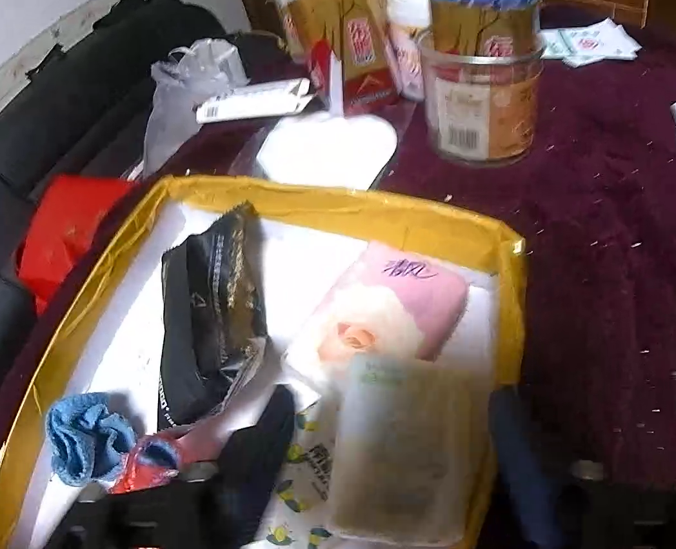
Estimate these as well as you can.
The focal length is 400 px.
distance from camera to the dark red plush tablecloth at (622, 253)? A rough figure will do.
=> 183 mm
What's the camera's distance to point (131, 220)? A rough figure will do.
=> 228 mm
Which is the far one, point (422, 502) or the lemon-print pack at (293, 504)?
=> The lemon-print pack at (293, 504)
